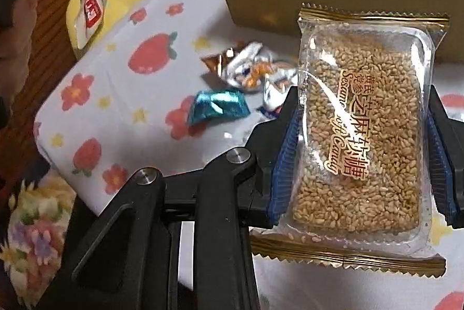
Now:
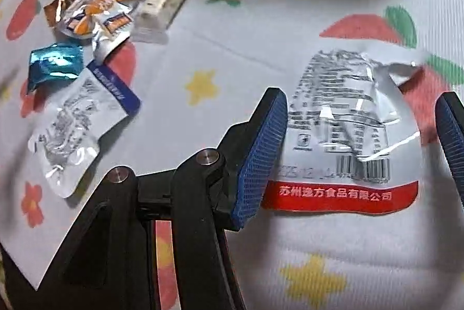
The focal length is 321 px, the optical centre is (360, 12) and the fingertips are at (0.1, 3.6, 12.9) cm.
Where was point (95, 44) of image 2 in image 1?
[266, 96]
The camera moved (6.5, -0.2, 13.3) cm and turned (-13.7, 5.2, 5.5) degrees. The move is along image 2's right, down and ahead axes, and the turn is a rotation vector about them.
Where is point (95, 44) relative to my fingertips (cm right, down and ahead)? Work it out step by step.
In image 1: (266, 96)
Lens distortion: too large to triangulate
Estimated depth: about 15.8 cm
Right of the camera: about -17.5 cm
Down from the camera: about 2.1 cm
From the fingertips = (right, down, depth) - fingertips = (-17.5, 2.1, 15.8) - (0.1, 3.6, 12.9) = (-17.6, -1.5, 2.9) cm
Would the fingertips close on that exact spot? no
